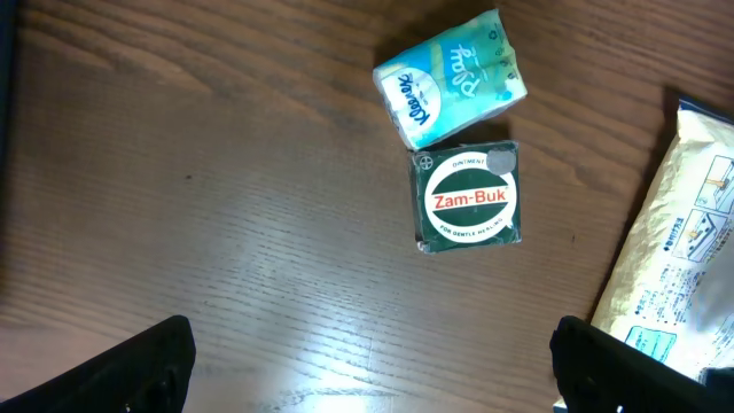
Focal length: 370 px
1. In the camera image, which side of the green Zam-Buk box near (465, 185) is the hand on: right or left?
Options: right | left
left
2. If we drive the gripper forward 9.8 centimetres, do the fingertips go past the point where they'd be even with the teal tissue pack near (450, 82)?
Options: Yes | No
No
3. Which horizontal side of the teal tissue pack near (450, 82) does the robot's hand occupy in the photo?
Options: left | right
left
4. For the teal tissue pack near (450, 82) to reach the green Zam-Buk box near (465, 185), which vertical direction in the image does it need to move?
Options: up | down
down
